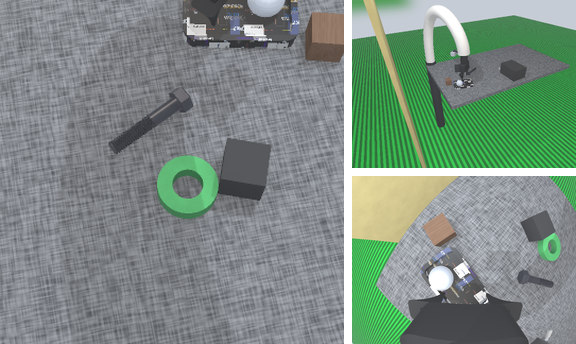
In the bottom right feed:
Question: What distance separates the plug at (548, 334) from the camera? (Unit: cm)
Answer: 20.4

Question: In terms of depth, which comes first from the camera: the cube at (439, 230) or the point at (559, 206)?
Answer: cube at (439, 230)

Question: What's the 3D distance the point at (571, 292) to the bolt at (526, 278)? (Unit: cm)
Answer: 23.6

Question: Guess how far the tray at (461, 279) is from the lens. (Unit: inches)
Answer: 7.8

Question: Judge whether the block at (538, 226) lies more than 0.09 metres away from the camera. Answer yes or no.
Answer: yes

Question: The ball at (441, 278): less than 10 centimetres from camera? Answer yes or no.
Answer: no

